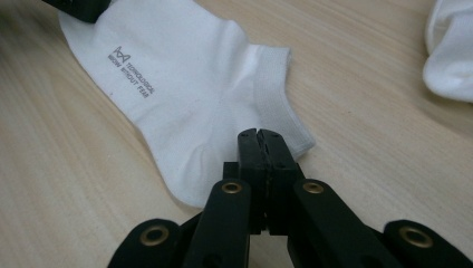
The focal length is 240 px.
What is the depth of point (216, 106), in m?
0.110
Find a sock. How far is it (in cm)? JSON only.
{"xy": [192, 82], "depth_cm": 12.2}
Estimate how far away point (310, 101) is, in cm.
12.8
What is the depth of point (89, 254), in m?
0.103
